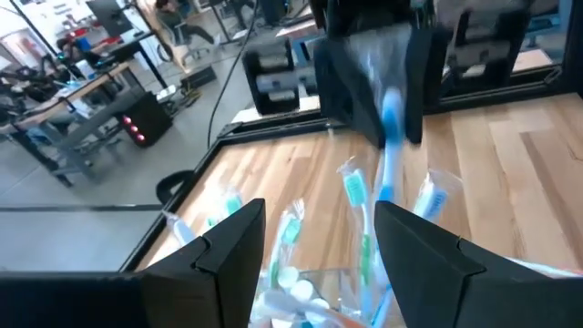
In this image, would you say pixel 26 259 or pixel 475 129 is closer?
pixel 475 129

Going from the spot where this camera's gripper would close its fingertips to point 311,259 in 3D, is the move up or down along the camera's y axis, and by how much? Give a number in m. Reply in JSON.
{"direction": "down", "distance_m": 0.113}

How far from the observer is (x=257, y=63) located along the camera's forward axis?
21.0cm

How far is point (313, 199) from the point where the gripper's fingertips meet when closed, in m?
0.408

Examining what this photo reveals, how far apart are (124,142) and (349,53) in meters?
4.221

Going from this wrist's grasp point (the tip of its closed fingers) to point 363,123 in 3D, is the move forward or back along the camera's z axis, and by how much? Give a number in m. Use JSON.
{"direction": "forward", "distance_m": 0.061}

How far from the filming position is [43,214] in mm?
3011

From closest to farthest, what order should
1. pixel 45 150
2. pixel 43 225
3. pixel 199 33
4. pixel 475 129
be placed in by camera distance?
pixel 475 129 → pixel 43 225 → pixel 45 150 → pixel 199 33

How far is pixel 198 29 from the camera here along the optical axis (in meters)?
4.368

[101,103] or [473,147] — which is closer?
[473,147]

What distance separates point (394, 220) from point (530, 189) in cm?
40.2

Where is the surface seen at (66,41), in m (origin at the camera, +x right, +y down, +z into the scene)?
(-2.528, -1.391, 3.245)

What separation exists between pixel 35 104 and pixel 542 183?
406.6 cm

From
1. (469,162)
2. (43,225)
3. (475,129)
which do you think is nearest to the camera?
(469,162)

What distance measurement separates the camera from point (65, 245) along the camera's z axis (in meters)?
2.389

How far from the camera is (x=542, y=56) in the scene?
22.28 inches

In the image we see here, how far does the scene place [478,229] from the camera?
14.29 inches

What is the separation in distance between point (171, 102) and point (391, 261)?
423.1 centimetres

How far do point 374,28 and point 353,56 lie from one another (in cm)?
3.7

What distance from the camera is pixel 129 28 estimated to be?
356.3 centimetres

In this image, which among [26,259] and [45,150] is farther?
[45,150]

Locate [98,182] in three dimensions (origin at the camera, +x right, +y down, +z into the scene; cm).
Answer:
(-207.6, 17.2, 312.4)

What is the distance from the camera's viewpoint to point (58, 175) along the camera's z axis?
3.332 m

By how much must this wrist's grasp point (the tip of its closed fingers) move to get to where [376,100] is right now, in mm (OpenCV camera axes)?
(37, -56, 55)

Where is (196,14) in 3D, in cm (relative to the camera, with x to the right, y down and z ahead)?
(-143.0, -224.7, 431.9)

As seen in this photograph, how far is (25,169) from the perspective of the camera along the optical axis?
3.910 metres

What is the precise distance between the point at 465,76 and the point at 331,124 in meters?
0.430
